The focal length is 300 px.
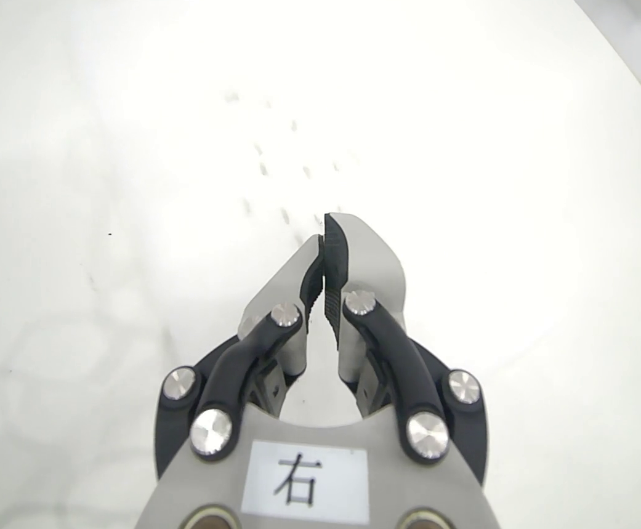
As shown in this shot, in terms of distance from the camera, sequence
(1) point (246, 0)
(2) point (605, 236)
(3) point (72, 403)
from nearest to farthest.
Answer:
1. (3) point (72, 403)
2. (1) point (246, 0)
3. (2) point (605, 236)

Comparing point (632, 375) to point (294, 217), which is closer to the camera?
point (294, 217)

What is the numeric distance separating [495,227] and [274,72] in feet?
0.556

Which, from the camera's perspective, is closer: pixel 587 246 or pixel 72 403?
pixel 72 403

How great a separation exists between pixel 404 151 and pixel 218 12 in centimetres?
15.4

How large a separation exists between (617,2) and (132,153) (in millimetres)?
2534

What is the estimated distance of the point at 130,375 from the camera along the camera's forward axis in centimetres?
15.0

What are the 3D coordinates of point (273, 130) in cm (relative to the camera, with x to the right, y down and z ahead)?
(-2.6, -8.1, 16.8)

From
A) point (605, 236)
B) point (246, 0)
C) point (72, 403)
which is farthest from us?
point (605, 236)

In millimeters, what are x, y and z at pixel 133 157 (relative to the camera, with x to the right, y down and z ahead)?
(-106, -61, 156)

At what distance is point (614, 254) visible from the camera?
195 mm

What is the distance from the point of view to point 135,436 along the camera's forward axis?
148 mm

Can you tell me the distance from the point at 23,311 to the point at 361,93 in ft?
0.761

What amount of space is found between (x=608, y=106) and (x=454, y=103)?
0.455 feet

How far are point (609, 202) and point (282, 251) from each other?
232 mm

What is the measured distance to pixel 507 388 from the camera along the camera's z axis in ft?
0.576

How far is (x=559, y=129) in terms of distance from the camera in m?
0.198

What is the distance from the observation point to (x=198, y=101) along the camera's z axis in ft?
0.534

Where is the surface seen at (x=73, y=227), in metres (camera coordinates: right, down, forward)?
(-0.134, -0.020, 0.150)

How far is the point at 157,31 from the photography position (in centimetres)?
16.3

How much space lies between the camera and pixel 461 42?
193mm

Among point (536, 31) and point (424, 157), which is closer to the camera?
point (424, 157)

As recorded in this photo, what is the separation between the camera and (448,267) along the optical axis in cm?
17.6
